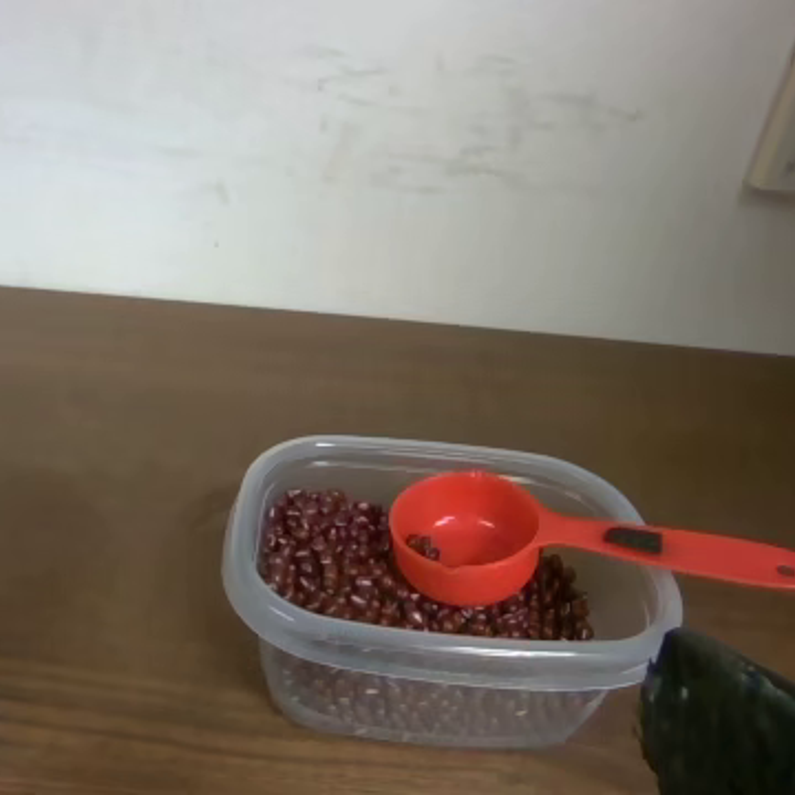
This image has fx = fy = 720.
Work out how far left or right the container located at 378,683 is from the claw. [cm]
right: 2.2
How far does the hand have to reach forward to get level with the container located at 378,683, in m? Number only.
0.107
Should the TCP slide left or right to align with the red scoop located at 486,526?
right
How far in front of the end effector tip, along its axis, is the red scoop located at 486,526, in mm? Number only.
176
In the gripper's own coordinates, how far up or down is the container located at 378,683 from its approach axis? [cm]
down: 11.6
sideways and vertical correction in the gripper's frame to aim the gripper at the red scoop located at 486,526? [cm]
right: 7.1, down: 10.1
